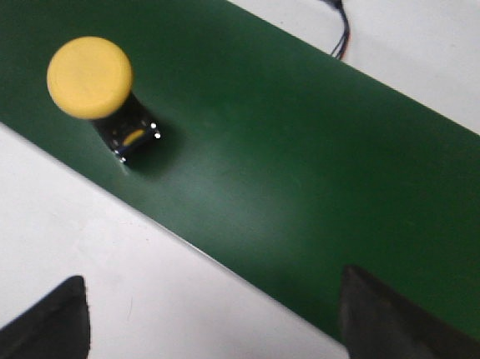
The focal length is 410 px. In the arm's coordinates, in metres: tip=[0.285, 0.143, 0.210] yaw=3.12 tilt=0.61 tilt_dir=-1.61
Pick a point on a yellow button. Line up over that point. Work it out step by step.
Yellow button: pixel (89, 78)
Going straight down, the gripper lands at: (217, 298)
Offset right in the picture ~ -0.053 m
Offset up in the picture ~ 0.092 m
Picture right, in the arm's axes = (cos(yaw), sin(yaw)) = (cos(3.12), sin(3.12)) = (-1.000, 0.022)
Picture up, in the arm's axes = (-sin(yaw), cos(yaw)) = (-0.022, -1.000)
Move = offset right * picture right + offset up * picture up = -0.053 * (-1.000, 0.022) + 0.092 * (-0.022, -1.000) = (0.051, -0.093) m
Goal = tip + move = (0.285, 0.143) + (0.051, -0.093) = (0.336, 0.050) m
Length of the move = sqrt(0.051**2 + (-0.093)**2) = 0.106 m
Lined up before the move (within 0.02 m)? 0.106 >= 0.02, so no
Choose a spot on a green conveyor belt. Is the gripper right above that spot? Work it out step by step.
Green conveyor belt: pixel (293, 167)
Going straight down, the gripper lands at: (217, 298)
Offset right in the picture ~ 0.047 m
Offset up in the picture ~ 0.076 m
Picture right, in the arm's axes = (cos(yaw), sin(yaw)) = (cos(3.12), sin(3.12)) = (-1.000, 0.022)
Picture up, in the arm's axes = (-sin(yaw), cos(yaw)) = (-0.022, -1.000)
Move = offset right * picture right + offset up * picture up = 0.047 * (-1.000, 0.022) + 0.076 * (-0.022, -1.000) = (-0.049, -0.075) m
Goal = tip + move = (0.285, 0.143) + (-0.049, -0.075) = (0.236, 0.068) m
Length of the move = sqrt((-0.049)**2 + (-0.075)**2) = 0.090 m
Lined up (within 0.02 m)? 0.090 >= 0.02, so no
